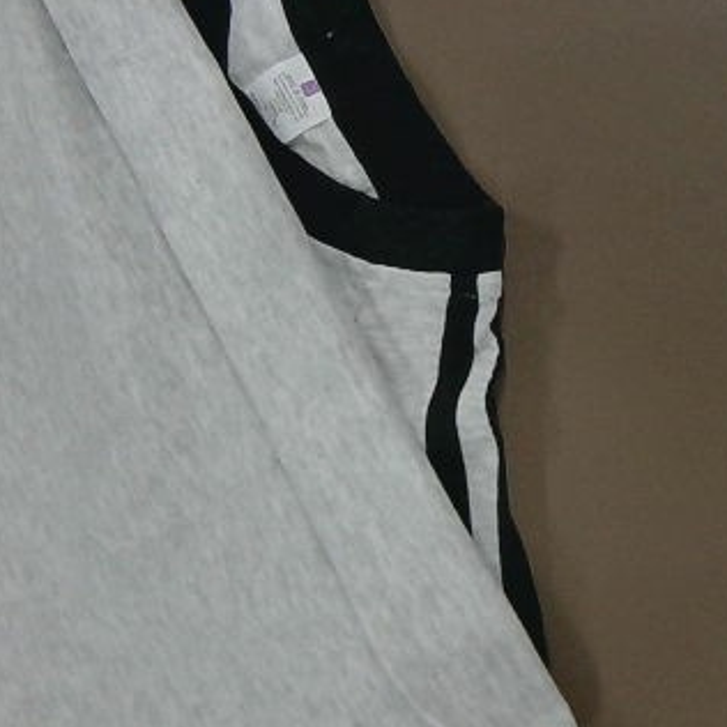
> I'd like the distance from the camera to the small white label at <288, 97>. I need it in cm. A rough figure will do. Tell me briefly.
The range from the camera to the small white label at <288, 97> is 36 cm.
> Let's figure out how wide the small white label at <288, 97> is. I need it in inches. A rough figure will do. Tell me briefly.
The breadth of the small white label at <288, 97> is about 1 in.
